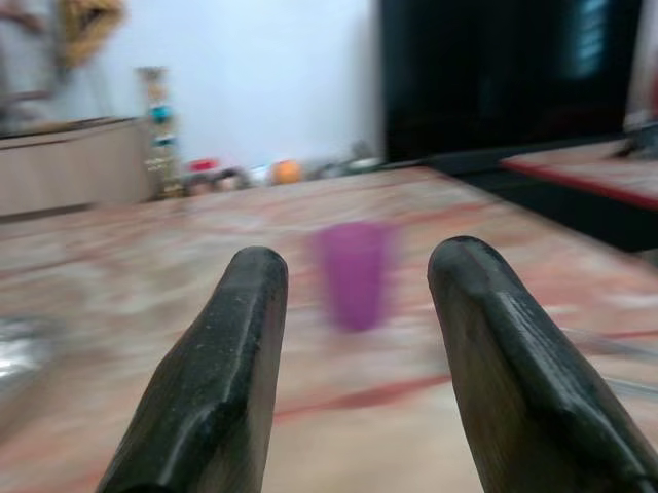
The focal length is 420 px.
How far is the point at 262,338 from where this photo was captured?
6.6 centimetres

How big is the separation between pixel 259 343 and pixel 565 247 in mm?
497

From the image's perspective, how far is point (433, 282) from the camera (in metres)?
0.11

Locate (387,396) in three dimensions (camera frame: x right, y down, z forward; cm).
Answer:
(3.5, 10.0, 28.1)

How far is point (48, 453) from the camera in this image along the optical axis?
26.3 centimetres

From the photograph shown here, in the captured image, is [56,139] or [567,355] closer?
[567,355]

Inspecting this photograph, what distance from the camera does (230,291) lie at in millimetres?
77

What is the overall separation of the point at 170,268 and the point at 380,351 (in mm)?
327

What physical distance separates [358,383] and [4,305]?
0.45 metres

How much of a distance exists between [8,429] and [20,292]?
301 millimetres

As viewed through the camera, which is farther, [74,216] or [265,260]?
[74,216]

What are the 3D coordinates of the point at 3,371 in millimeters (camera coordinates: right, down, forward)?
(-239, 88, 300)

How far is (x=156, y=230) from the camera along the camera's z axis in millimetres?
764

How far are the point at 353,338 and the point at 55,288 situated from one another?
403 millimetres

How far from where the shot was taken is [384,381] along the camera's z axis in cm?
29.6

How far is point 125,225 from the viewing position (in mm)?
817

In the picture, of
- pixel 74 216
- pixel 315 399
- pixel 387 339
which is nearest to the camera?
pixel 315 399

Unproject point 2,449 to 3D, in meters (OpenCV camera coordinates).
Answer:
(-0.215, 0.130, 0.270)

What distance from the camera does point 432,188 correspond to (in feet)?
2.71

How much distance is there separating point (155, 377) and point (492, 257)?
7.0 centimetres

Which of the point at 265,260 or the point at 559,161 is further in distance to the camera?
the point at 559,161

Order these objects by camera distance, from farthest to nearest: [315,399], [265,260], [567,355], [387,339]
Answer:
[387,339] → [315,399] → [265,260] → [567,355]

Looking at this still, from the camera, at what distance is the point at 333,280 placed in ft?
1.08
